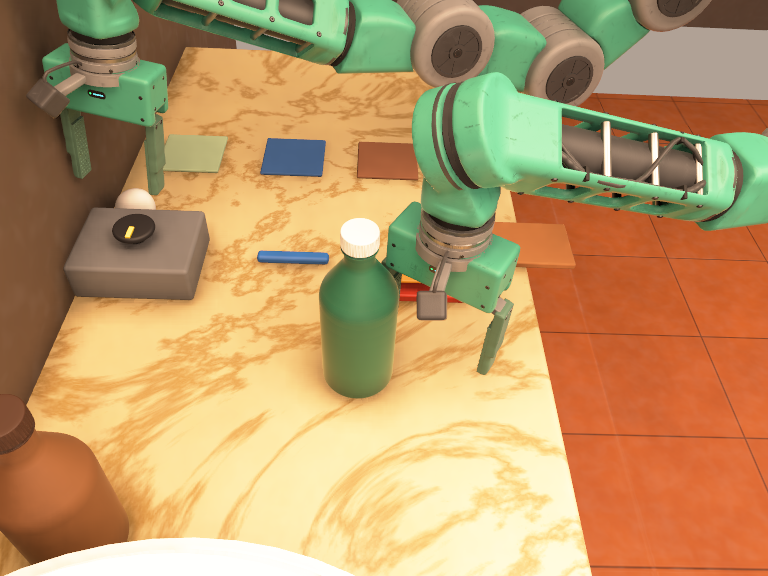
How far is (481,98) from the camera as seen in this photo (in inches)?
18.04

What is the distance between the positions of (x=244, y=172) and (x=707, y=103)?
2.62 metres

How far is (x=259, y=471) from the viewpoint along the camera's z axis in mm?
627

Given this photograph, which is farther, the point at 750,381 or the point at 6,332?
the point at 750,381

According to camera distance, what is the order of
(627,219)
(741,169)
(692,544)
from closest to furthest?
(741,169)
(692,544)
(627,219)

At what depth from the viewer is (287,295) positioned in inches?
30.97

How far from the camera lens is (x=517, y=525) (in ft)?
1.98

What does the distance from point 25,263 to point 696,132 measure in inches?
107.27

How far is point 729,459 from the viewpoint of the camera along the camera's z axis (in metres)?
1.66

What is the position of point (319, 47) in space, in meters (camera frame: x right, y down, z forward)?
(-0.069, -0.257, 0.699)

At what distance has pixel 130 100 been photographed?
2.191 feet

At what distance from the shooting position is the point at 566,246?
855mm

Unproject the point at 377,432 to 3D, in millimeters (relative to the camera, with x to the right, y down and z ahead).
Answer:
(-7, 147, 663)

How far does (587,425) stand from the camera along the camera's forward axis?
171.5 cm

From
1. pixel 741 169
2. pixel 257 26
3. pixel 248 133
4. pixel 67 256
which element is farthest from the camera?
pixel 248 133

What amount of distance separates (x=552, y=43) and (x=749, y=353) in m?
1.50

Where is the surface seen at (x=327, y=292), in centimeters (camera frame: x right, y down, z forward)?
(-5.2, 0.4, 59.6)

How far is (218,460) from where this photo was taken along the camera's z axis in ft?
2.08

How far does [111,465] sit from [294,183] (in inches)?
18.34

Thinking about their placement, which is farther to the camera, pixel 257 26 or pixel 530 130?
pixel 257 26

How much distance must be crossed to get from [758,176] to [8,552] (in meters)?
0.73

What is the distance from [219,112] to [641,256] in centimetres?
159.9

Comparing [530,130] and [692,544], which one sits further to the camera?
[692,544]
